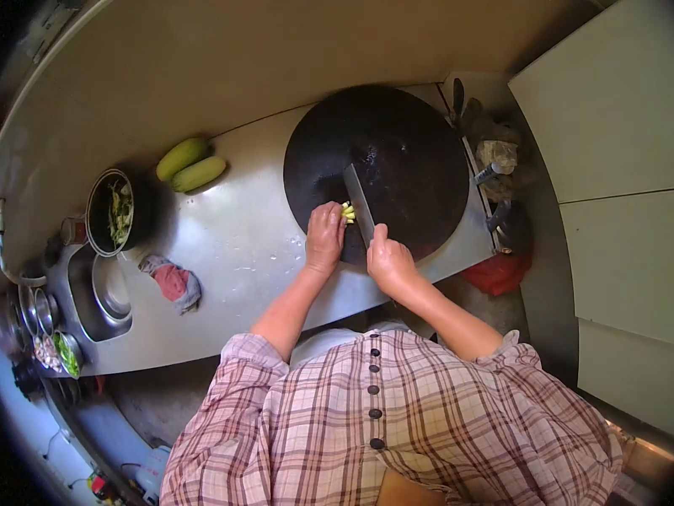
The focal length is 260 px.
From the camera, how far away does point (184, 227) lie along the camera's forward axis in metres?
0.569

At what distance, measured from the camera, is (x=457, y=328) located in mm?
350

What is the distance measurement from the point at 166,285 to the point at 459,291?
5.280 feet

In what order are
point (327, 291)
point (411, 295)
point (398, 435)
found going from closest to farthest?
point (398, 435)
point (411, 295)
point (327, 291)

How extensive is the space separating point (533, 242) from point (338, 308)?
111.5 cm

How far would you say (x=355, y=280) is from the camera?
592mm

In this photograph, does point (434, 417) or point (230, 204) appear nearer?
point (434, 417)

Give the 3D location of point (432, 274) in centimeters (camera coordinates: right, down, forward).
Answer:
(24.4, 5.8, 63.5)

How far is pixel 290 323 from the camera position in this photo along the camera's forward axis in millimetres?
416

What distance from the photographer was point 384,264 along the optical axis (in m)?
0.406

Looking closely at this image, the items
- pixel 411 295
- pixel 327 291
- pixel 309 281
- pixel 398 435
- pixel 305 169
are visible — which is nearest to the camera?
pixel 398 435

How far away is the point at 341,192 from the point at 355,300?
0.251 metres

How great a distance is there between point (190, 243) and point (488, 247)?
0.778 m

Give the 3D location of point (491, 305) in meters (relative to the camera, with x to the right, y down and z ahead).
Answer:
(1.051, 0.381, 1.528)

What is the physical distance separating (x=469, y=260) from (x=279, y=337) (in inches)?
20.48

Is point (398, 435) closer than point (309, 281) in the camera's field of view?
Yes

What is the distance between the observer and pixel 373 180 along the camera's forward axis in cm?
55.0

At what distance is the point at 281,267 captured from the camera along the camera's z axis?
0.580 meters

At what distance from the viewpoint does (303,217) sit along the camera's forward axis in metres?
0.533

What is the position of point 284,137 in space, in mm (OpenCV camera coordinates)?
(-135, -284, 590)

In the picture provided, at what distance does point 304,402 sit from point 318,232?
0.330m

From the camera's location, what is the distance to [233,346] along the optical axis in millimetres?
334

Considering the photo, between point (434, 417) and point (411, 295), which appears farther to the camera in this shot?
point (411, 295)
